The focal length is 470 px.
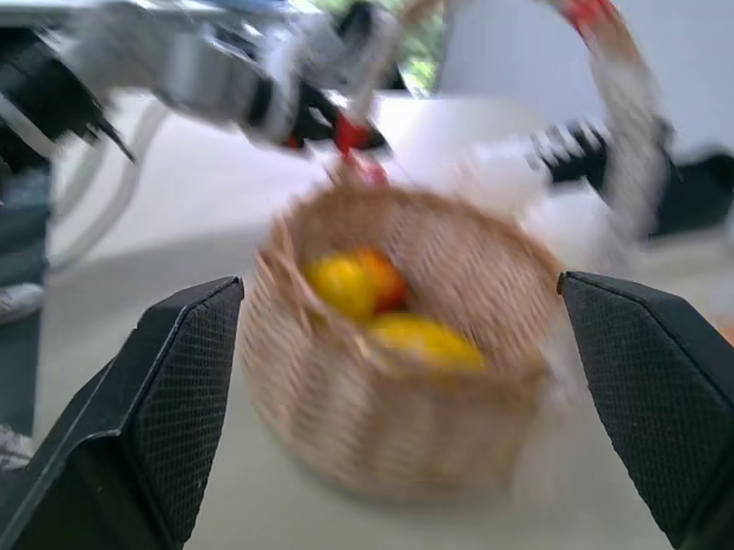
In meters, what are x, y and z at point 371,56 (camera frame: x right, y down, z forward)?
(0.002, -0.123, 0.262)

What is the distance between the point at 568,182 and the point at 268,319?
43.6 cm

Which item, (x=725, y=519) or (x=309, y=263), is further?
(x=309, y=263)

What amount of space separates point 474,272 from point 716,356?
287 mm

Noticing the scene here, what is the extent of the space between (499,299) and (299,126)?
203 mm

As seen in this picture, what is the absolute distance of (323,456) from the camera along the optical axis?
0.239 metres

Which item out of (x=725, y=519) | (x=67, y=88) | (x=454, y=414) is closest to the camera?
(x=725, y=519)

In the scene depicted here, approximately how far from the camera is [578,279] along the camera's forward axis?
100 millimetres

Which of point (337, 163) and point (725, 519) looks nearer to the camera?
point (725, 519)

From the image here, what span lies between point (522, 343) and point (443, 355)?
68 millimetres

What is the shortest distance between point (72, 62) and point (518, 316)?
1.070ft

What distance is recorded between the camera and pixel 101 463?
0.055 m

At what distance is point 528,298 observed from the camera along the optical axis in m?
0.316

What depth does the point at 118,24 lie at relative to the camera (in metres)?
0.280

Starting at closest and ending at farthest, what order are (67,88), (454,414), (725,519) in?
(725,519)
(454,414)
(67,88)

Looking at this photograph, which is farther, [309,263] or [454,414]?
[309,263]

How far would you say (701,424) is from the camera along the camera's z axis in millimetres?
63

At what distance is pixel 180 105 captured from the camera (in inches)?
12.43

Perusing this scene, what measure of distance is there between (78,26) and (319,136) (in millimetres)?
178

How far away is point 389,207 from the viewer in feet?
1.126

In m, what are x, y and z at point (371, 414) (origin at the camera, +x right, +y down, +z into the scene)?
(0.002, 0.063, 0.212)

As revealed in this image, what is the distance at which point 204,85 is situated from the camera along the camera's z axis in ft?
1.018

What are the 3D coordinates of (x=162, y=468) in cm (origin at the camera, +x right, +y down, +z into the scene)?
(-2.8, 2.6, 6.3)
